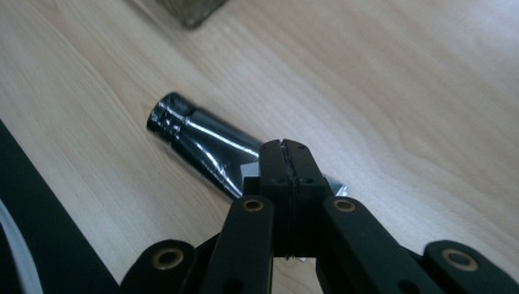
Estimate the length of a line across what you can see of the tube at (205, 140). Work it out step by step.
Real size: about 3.6 cm
Opposite edges: (188, 162), (222, 121)
Apparent size = sqrt((222 - 188)^2 + (162 - 121)^2) = 53 px
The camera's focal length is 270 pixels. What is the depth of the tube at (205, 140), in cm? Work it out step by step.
Depth = focal length * real size / apparent size = 270 * 3.6 / 53 = 18.3 cm
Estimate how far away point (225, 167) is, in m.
0.18
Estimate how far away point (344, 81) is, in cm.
21.6
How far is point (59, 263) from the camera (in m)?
0.20
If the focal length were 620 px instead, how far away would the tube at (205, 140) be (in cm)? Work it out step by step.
Depth = focal length * real size / apparent size = 620 * 3.6 / 53 = 42.1 cm
